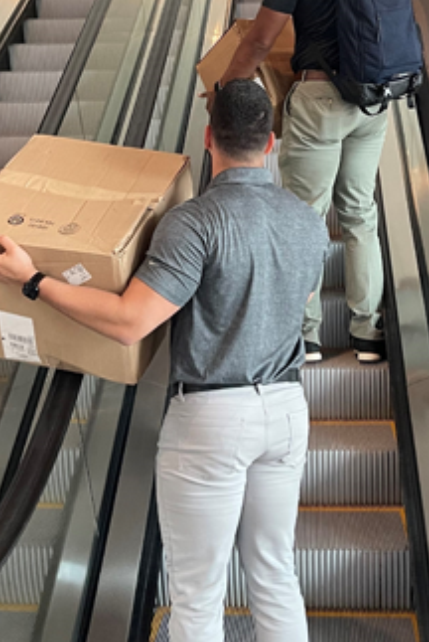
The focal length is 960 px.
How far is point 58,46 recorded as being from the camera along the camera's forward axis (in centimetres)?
623

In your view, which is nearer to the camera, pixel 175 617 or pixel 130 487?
pixel 175 617

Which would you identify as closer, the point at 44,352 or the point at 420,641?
the point at 44,352

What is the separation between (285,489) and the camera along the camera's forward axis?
7.60ft

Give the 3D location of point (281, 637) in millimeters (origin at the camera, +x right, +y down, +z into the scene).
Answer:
(162, 764, 2364)

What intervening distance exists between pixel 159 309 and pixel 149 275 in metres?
0.08

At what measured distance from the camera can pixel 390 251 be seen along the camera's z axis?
12.9ft

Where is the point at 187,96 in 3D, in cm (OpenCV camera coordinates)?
(-14, -117, 492)

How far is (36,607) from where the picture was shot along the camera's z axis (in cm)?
242

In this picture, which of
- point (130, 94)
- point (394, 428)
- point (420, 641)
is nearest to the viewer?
point (420, 641)

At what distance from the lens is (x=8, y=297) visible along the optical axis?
7.32 ft

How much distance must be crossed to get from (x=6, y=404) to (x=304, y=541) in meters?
1.03

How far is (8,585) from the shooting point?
7.24 ft

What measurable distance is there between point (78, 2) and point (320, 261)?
514 cm

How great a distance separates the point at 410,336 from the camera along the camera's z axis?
11.3 ft

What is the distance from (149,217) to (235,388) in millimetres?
437

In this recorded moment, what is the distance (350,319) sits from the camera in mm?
3949

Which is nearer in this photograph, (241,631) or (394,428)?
(241,631)

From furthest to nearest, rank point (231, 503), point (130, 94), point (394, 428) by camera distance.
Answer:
point (130, 94) → point (394, 428) → point (231, 503)

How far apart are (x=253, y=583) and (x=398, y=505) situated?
43.6 inches

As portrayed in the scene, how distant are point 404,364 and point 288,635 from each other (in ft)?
4.49

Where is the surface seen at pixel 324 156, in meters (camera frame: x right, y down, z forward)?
(0.39, -0.59, 3.37)

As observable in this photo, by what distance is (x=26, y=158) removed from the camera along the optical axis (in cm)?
234
